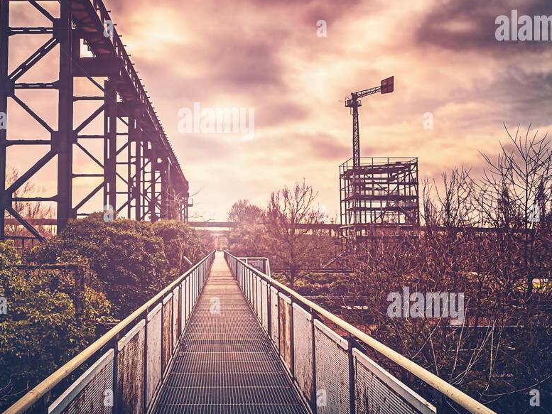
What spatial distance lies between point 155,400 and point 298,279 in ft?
61.3

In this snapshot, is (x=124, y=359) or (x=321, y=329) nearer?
(x=124, y=359)

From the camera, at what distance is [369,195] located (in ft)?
131

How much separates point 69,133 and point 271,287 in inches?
334

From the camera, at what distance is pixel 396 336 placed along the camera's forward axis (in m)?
9.56

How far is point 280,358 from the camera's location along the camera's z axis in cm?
986

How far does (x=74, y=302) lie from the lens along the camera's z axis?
948cm

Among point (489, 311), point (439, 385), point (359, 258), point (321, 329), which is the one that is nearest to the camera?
point (439, 385)

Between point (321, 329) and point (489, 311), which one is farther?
point (489, 311)

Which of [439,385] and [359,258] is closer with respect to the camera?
[439,385]

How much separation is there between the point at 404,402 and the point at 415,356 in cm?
571

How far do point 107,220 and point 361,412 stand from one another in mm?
11039

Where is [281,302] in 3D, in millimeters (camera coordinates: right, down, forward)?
(69, 1723, 9502)

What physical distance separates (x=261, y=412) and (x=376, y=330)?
388 cm

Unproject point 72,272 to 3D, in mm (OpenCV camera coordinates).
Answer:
(-4338, 1394, 10491)

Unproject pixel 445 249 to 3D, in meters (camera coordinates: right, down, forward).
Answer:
(3.02, 0.74, 9.72)

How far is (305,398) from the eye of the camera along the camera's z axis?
7299 millimetres

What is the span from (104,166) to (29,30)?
827 centimetres

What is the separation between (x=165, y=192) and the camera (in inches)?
1720

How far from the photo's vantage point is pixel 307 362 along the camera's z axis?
23.2ft

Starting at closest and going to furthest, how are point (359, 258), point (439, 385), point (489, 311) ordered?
point (439, 385) < point (489, 311) < point (359, 258)

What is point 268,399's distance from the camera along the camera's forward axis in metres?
7.78

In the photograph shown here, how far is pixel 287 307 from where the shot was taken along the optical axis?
8827 mm
